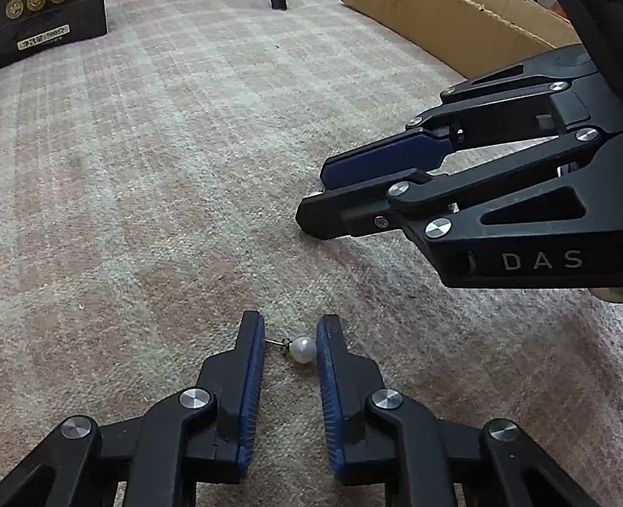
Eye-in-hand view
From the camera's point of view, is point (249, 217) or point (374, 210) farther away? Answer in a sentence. That would be point (249, 217).
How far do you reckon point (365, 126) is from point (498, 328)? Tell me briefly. Around 4.9 in.
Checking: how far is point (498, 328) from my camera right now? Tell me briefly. 5.4 in, roughly.
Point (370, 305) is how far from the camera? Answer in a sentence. It's roughly 5.4 in from the lens.
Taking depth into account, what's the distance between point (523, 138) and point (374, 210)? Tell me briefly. 2.7 in
